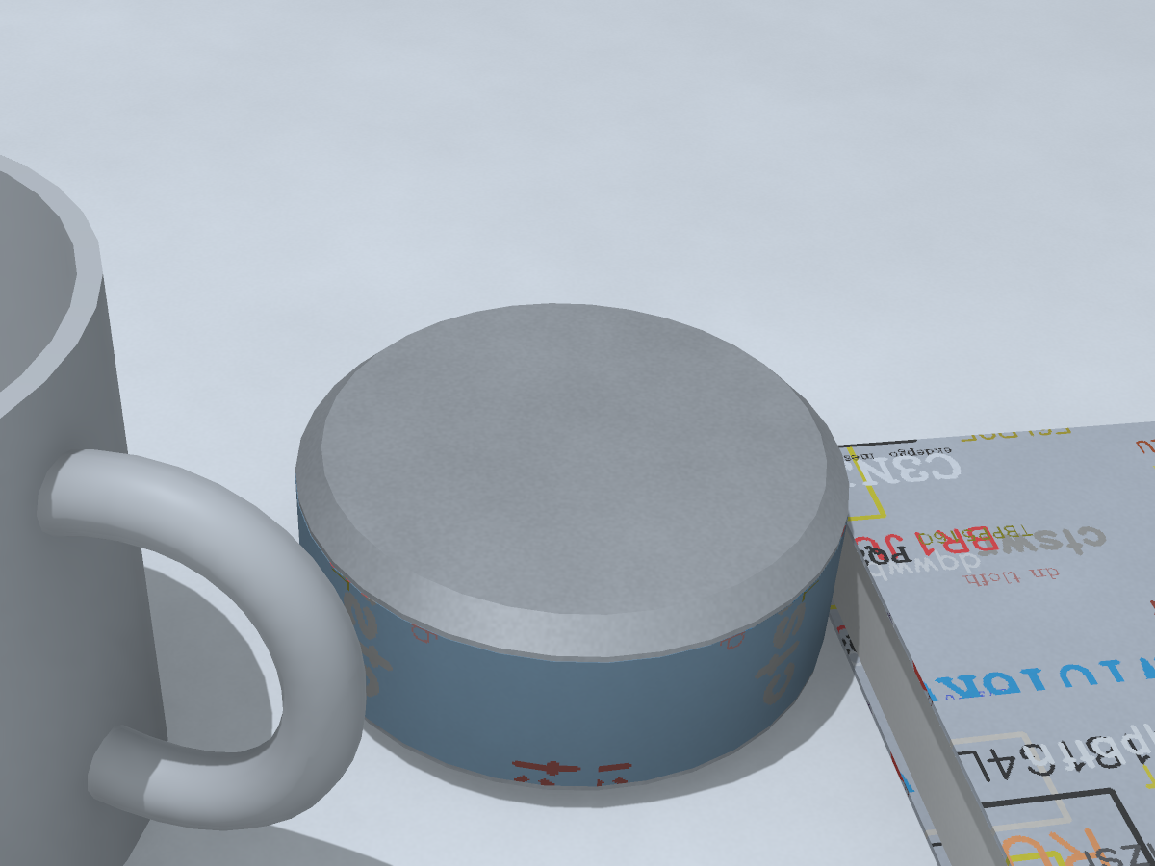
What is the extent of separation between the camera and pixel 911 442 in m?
0.28

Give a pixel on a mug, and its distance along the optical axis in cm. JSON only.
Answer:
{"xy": [97, 588], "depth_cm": 20.5}

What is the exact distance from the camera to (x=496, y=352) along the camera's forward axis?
273 millimetres

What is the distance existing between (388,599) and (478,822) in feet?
0.12

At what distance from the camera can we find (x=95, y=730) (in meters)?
0.21

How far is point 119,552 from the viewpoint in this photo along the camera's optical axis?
211 mm

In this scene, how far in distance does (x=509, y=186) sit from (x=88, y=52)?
12.7 centimetres

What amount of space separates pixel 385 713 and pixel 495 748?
18 mm

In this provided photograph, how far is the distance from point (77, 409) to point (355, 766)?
0.264 ft

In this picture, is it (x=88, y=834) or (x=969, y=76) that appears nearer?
(x=88, y=834)

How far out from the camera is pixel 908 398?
0.33 metres

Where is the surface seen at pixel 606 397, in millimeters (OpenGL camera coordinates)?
(5, 6, -265)

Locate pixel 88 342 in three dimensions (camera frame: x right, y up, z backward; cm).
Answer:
(-5.6, 1.0, -19.2)

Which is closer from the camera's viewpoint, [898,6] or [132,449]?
[132,449]

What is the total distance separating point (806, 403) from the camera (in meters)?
0.27

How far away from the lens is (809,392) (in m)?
0.33

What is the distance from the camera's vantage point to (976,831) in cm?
22.7

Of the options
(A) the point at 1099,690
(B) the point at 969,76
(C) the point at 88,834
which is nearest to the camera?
(C) the point at 88,834
